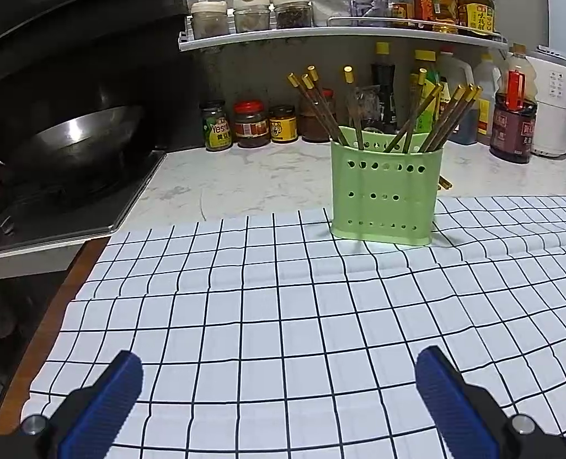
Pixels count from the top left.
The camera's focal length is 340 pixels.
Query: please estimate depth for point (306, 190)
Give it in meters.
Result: Depth: 0.598 m.
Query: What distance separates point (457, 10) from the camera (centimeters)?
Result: 63.9 cm.
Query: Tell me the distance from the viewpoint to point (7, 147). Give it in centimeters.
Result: About 77.6 cm from the camera.
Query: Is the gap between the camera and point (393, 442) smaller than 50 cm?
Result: Yes.
